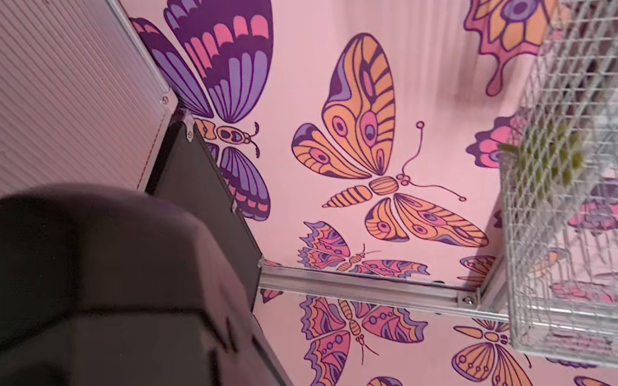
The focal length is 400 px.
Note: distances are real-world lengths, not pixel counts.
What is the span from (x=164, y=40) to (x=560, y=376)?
68.8cm

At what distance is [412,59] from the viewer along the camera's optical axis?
1.079 ft

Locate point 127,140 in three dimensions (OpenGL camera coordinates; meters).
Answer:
(-0.131, 0.035, -0.280)

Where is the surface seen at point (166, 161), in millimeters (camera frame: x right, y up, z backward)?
(-121, 25, -330)

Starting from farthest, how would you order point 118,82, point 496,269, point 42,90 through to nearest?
point 496,269
point 118,82
point 42,90

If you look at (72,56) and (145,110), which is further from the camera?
(145,110)

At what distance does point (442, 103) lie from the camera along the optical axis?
363 mm

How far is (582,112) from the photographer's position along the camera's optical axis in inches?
11.22

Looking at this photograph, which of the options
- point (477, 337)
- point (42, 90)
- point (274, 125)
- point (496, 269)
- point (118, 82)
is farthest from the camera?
point (477, 337)

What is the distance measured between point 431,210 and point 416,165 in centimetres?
9.3

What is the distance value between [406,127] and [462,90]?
0.203ft

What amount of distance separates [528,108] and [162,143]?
30.6 centimetres

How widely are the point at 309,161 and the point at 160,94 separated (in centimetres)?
19.1

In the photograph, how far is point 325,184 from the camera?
1.617 ft

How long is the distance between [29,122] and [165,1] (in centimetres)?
15.6

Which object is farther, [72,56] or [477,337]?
[477,337]

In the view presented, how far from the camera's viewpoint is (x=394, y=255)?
2.079 ft

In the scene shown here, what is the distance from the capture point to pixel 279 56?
344mm

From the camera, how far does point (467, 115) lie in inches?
14.60

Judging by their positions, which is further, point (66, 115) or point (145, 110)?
point (145, 110)

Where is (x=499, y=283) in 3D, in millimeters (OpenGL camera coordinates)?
(250, -114, -565)

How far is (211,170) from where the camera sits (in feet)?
1.354

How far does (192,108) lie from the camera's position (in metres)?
0.413
